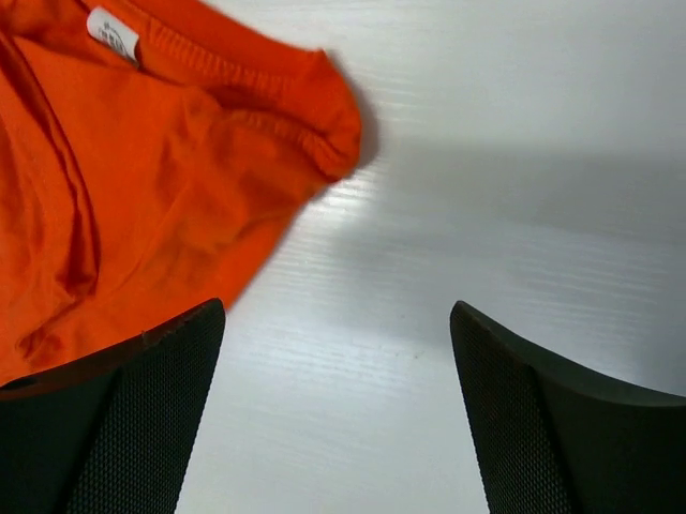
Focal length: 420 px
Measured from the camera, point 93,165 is 213 millimeters away.
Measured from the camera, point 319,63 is 181 millimeters away.
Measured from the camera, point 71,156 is 218 millimeters away.
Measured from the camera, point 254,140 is 186 millimeters away.
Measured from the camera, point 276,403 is 244 millimeters away.
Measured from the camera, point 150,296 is 225 millimeters away.
